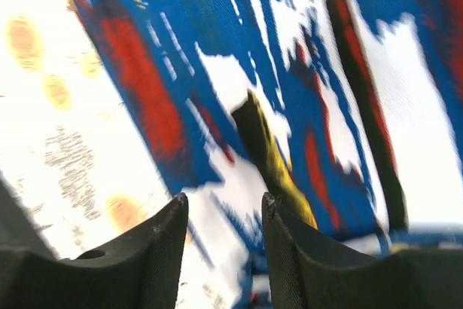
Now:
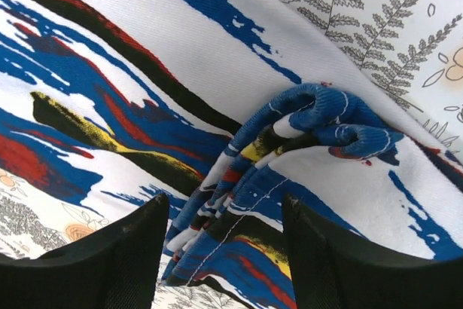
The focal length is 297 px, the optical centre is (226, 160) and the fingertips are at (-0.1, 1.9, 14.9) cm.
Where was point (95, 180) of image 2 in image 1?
[215, 179]
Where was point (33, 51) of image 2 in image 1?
[285, 68]
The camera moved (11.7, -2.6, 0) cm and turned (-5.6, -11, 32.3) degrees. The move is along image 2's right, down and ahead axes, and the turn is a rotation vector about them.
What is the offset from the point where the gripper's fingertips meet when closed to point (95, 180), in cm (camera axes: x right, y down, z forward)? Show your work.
Same point in image 1: (215, 179)
Lens distortion: small
Corrected for the turn = (215, 179) rotated by (5.6, 11, -32.3) degrees = (273, 139)
Disparity in x = 273 - 95 = 178 px
Pixels from centre = 273 - 226 = 47 px
Depth = (focal length * move right - pixels from centre * move ahead) / disparity = (297 * 11.7 - 47 * 0) / 178 = (3474.9 - 0) / 178 = 3474.9 / 178 = 19.5 cm
Right of the camera = (x - centre x) * depth / focal length = (95 - 226) * 19.5 / 297 = -8.6 cm
Down from the camera = (y - centre y) * depth / focal length = (180 - 160) * 19.5 / 297 = 1.3 cm
Offset = (right, down, depth) - fingertips = (-8.6, 1.3, 19.5) - (-0.1, 1.9, 14.9) = (-8.5, -0.6, 4.6) cm
Between the fingers? no
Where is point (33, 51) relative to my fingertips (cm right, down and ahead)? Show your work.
Same point in image 1: (285, 68)
Lens distortion: small
Corrected for the turn = (285, 68) rotated by (5.6, 11, -32.3) degrees = (275, -3)
Disparity in x = 275 - 33 = 242 px
Pixels from centre = 275 - 226 = 49 px
Depth = (focal length * move right - pixels from centre * move ahead) / disparity = (297 * 11.7 - 49 * 0) / 242 = (3474.9 - 0) / 242 = 3474.9 / 242 = 14.4 cm
Right of the camera ~ -9.6 cm
Down from the camera ~ -5.3 cm
Offset = (right, down, depth) - fingertips = (-9.6, -5.3, 14.4) - (-0.1, 1.9, 14.9) = (-9.5, -7.2, -0.5) cm
Between the fingers? no
